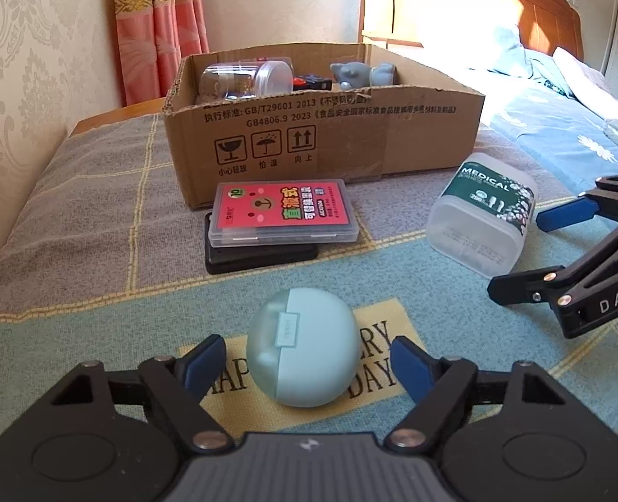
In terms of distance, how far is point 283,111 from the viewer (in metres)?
0.20

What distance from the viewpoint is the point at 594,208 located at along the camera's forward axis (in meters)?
0.18

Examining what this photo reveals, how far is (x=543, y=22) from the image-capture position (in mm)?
1277

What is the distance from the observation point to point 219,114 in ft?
0.63

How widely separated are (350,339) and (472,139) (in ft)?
0.73

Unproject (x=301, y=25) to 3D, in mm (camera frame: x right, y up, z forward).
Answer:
(-32, 1005, 1251)

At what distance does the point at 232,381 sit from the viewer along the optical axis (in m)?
0.15

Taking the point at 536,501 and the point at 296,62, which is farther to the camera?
the point at 296,62

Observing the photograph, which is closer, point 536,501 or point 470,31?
point 536,501

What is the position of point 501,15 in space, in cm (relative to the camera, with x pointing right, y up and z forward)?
(97.5, 121.0, 118.5)

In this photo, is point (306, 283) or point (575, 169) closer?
point (306, 283)

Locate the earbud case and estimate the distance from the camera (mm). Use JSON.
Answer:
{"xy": [306, 349], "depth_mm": 137}

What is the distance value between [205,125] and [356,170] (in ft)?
0.39

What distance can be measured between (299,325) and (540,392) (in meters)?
0.10

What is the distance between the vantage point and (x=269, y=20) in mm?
1191

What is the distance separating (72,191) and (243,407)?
24.6 centimetres

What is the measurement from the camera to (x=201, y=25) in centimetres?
88.0

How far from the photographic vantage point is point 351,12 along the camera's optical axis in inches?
49.58
